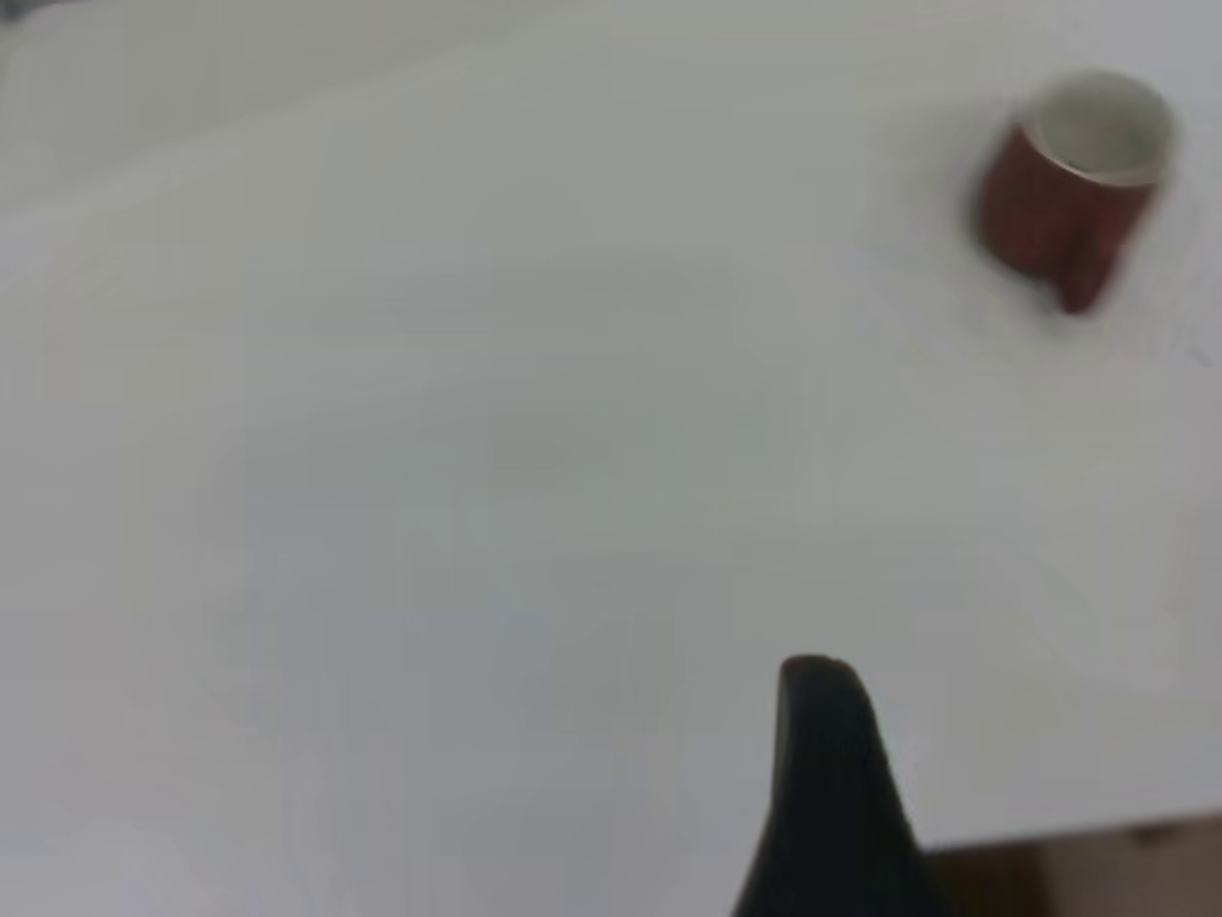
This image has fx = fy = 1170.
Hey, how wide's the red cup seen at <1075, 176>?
The red cup seen at <1075, 176>: about 7.3 centimeters.
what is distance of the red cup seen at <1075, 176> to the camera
The camera is 54.5 centimeters from the red cup seen at <1075, 176>.
